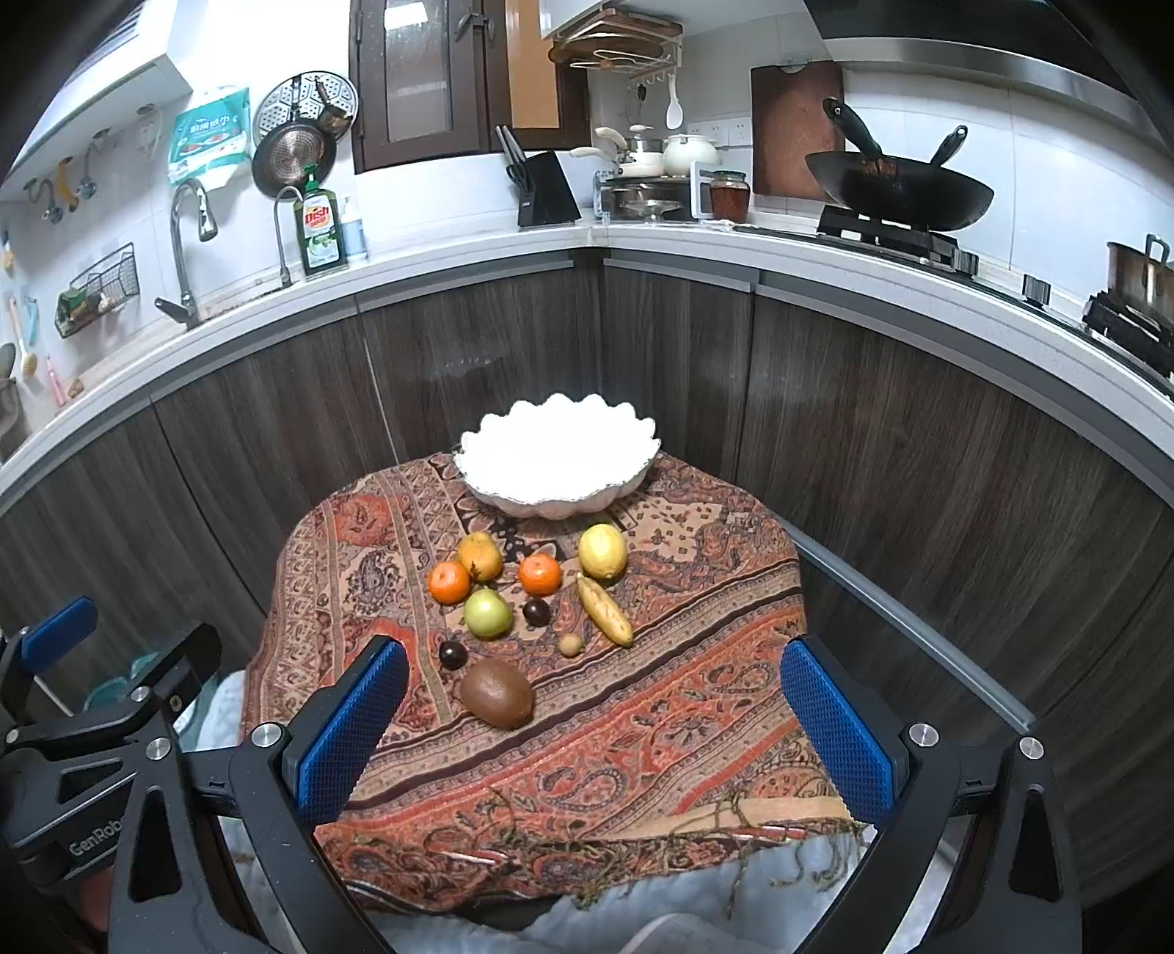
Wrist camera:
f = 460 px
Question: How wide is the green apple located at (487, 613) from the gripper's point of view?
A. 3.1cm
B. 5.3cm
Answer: B

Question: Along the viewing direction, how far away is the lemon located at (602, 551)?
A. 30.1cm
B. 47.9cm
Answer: B

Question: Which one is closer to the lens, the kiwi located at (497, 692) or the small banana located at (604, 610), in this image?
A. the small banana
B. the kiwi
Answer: B

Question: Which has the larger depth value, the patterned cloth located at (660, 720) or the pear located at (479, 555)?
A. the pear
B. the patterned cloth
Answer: A

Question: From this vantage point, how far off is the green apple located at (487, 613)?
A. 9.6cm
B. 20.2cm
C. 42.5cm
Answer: C

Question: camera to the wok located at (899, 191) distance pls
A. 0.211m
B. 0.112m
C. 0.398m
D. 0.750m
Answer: C

